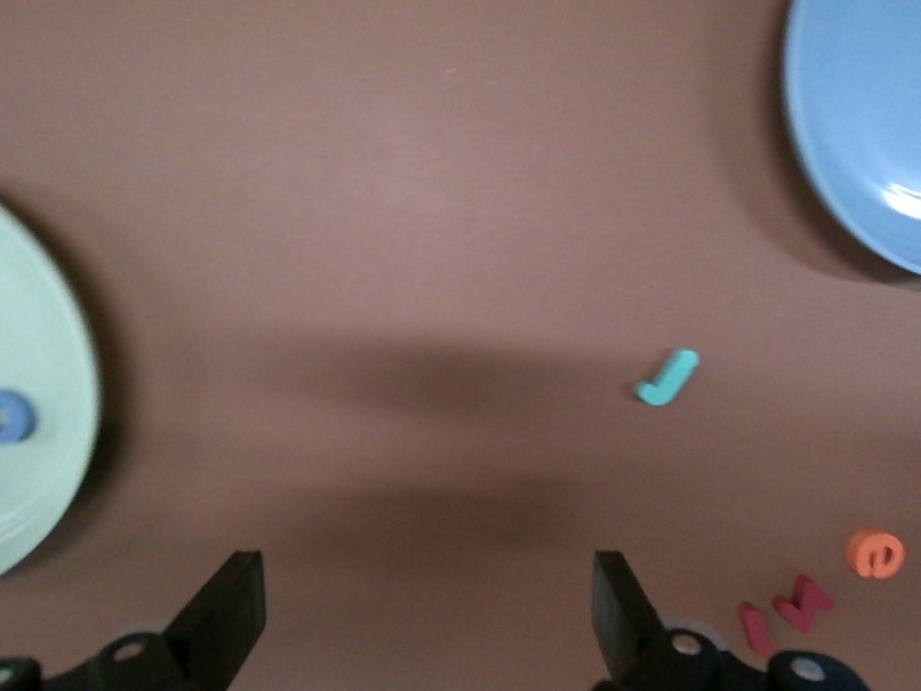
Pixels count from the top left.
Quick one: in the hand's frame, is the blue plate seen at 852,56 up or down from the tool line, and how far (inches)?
up by 7.5 inches

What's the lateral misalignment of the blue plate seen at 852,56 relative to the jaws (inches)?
right by 7.5 inches

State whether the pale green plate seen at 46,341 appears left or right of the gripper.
left

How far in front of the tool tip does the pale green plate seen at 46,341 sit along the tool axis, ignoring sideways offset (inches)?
3.5 inches

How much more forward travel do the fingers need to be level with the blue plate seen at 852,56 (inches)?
4.3 inches

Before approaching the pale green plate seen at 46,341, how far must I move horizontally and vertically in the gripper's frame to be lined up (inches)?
left by 7.0 inches / up by 2.3 inches

